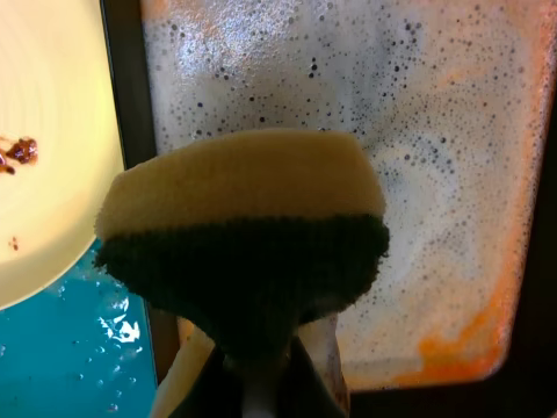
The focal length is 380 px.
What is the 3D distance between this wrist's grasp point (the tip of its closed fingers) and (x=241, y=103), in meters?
0.10

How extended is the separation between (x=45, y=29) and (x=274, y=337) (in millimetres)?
155

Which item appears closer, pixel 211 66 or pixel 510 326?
pixel 211 66

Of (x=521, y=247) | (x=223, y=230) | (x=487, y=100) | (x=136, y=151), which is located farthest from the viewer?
(x=521, y=247)

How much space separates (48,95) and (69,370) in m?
0.14

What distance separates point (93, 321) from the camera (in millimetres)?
190

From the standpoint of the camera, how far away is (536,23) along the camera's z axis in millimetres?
167

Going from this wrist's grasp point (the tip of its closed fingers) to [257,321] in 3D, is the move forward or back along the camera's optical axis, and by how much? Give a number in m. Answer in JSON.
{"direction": "back", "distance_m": 0.026}

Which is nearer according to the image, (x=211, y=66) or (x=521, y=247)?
(x=211, y=66)

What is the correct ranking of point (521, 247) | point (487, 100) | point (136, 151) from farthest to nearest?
1. point (521, 247)
2. point (487, 100)
3. point (136, 151)

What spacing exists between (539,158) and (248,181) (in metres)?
0.17

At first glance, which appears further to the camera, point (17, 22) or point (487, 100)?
point (487, 100)

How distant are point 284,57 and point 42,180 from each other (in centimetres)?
12.2

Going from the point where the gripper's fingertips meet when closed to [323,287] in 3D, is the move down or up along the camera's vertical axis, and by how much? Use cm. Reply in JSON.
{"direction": "up", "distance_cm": 2.0}

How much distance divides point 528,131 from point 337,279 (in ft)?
0.52

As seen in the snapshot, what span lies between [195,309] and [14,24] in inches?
5.98

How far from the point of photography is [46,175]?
16.4 centimetres

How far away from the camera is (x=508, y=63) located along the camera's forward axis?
170mm

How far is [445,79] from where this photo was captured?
169 millimetres

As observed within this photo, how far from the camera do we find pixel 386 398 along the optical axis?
0.678 ft

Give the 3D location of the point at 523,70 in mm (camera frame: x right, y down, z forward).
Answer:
(109, -62, 172)

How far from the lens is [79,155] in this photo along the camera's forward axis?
16.2cm

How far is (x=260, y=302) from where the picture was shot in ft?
0.22

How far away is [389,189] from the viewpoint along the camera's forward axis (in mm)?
181

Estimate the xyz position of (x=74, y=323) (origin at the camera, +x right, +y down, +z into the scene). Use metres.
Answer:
(-0.106, 0.059, 0.189)

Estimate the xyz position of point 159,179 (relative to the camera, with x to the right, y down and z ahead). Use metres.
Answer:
(-0.023, -0.006, 0.073)

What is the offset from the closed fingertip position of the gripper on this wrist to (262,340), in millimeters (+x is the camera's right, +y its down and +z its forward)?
(3, -10, -26)
